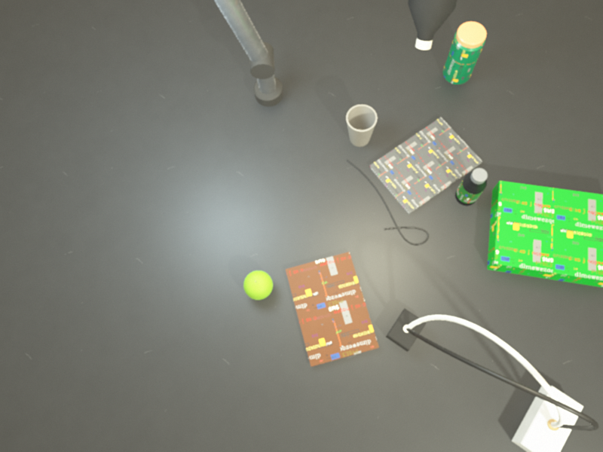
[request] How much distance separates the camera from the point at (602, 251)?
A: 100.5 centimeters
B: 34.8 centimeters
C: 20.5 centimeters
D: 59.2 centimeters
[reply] A
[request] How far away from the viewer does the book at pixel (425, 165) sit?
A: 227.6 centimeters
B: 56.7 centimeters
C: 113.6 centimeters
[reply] C
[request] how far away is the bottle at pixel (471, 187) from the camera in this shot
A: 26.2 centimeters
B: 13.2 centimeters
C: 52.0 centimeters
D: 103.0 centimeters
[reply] D
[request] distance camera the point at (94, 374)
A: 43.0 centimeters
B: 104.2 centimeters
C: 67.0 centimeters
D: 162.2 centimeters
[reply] B
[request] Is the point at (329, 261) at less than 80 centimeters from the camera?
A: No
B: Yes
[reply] A
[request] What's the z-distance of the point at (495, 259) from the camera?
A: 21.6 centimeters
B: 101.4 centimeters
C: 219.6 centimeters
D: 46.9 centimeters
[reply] B
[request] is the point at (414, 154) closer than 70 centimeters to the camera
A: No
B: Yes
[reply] A
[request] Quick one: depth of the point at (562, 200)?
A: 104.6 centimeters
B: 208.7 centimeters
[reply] A
